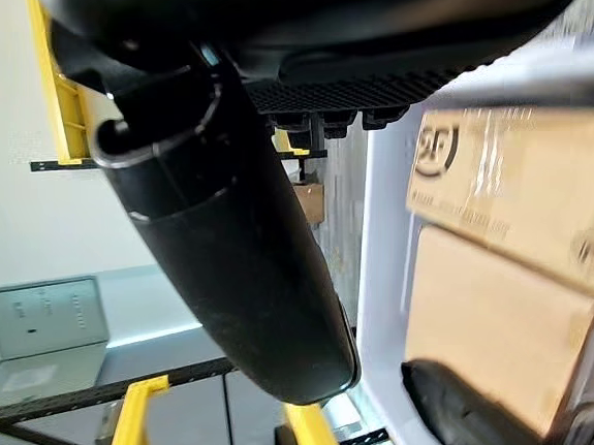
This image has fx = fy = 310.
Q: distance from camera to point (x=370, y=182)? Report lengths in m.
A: 0.473
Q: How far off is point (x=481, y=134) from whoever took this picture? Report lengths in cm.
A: 33.0
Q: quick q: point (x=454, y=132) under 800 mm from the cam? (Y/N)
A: Y
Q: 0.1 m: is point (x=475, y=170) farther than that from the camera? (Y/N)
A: Y
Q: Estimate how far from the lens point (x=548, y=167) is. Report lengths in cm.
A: 26.9
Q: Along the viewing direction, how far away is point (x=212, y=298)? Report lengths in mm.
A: 61
